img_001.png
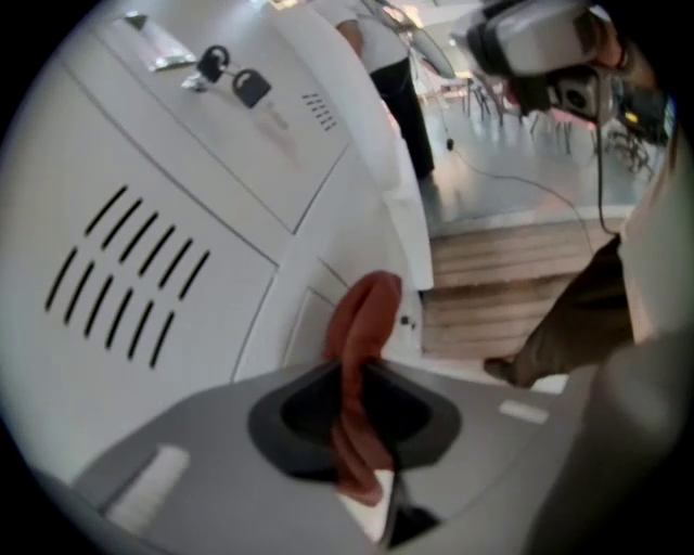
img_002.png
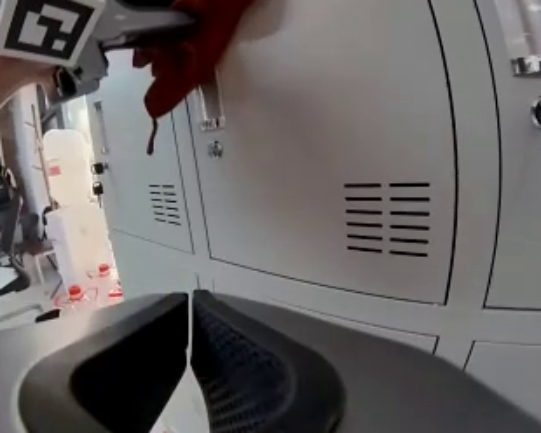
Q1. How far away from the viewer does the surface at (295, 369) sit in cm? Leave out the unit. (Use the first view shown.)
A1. 8.1

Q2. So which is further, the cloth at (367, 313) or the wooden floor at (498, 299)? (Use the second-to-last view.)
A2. wooden floor

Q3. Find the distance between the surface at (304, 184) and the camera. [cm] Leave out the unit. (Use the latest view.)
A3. 24.6

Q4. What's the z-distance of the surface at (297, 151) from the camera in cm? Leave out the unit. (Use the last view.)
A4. 23.8

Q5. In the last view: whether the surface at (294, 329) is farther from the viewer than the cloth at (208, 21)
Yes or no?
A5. no

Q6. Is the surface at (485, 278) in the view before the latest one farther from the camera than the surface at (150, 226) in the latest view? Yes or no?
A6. yes

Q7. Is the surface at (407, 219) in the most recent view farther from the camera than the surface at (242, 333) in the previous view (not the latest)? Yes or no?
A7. yes

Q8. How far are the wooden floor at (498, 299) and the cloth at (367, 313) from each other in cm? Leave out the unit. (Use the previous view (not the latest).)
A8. 91.4

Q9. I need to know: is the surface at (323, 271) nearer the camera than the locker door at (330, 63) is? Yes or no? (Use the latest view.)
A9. no

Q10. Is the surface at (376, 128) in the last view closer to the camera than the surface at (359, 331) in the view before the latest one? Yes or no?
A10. no

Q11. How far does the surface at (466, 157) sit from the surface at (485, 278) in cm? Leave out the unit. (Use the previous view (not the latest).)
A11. 99.6

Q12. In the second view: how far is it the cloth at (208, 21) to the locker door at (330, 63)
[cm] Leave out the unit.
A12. 12.8

